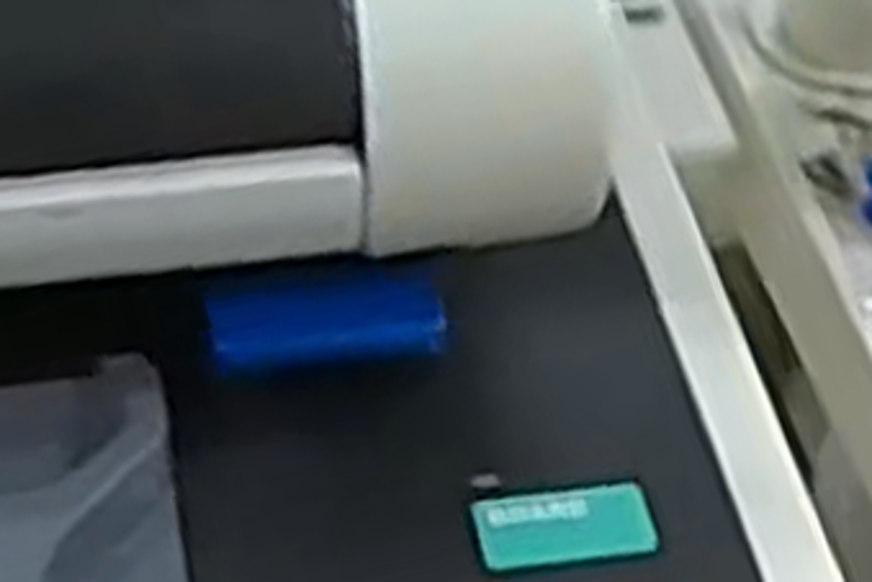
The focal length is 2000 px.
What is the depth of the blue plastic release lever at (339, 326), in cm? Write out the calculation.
Opposite edges: (207, 329), (443, 307)
True size ≈ 4.5 cm
Apparent size = √((443 - 207)² + (329 - 307)²) = 237 px
Distance = focal length × true size / apparent size = 2000 × 4.5 / 237 = 38.0 cm
